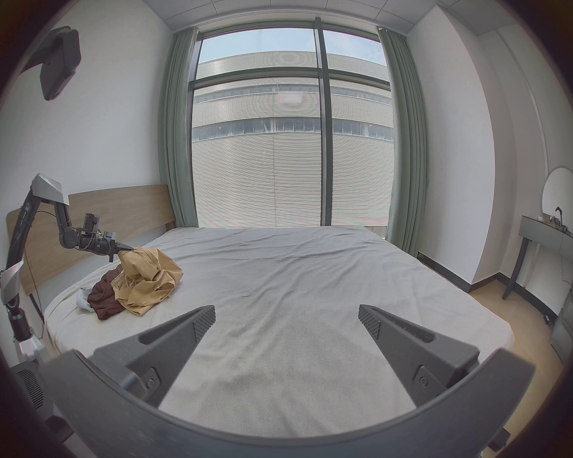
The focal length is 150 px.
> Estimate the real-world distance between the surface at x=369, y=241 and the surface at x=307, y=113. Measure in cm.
134.6cm
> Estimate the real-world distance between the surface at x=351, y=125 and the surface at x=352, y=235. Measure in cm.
106.5cm
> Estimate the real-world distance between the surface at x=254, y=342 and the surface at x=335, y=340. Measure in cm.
21.2cm
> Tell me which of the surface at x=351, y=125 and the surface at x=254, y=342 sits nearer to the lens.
the surface at x=254, y=342
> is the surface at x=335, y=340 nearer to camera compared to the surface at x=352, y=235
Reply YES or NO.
YES
